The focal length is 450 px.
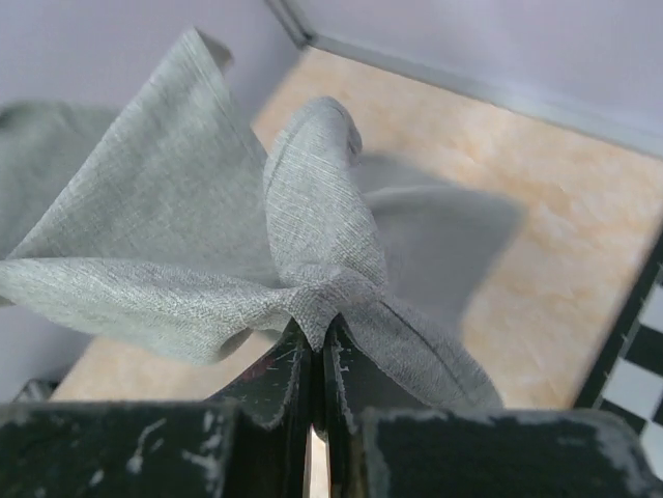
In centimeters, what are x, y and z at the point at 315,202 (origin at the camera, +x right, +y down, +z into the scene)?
(-0.6, -1.7, 16.5)

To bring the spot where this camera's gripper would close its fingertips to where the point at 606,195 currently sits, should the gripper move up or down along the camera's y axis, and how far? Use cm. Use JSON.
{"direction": "up", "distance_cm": 7.5}

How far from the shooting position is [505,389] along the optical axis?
424 mm

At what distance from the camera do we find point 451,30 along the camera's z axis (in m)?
0.518

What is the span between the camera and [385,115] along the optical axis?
0.612m

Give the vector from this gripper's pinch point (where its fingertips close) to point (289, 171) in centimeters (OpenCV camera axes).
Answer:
(-1.3, -5.3, 3.2)

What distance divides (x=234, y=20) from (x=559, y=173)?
0.514 meters

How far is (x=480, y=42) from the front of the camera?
0.503 m

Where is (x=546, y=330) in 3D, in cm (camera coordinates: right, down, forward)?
(20.6, 7.8, 42.6)

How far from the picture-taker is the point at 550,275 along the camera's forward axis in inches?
17.46

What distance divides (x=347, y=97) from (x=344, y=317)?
0.579 metres

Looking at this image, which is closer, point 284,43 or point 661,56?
point 661,56

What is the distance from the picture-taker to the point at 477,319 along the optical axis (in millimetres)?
459

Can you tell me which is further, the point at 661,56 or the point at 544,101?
the point at 544,101

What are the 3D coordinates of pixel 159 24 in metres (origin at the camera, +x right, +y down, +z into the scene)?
(-0.234, -0.304, 0.605)

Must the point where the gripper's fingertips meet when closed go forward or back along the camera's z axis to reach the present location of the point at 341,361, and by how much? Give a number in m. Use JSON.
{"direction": "back", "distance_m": 0.053}

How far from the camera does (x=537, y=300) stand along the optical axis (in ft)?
1.443

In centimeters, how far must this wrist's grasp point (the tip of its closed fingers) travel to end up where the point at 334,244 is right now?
2.4

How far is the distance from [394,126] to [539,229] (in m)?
0.238

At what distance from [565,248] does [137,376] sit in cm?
57.0

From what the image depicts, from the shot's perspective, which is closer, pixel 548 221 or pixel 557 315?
pixel 557 315

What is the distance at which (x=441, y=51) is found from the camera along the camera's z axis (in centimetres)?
56.7

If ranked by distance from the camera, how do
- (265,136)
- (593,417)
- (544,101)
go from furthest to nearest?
(265,136) → (544,101) → (593,417)

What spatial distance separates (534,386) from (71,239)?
0.394 metres

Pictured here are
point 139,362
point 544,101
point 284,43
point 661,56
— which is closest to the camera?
point 661,56

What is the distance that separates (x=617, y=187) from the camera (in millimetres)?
446

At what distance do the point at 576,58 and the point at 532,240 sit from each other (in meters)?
0.182
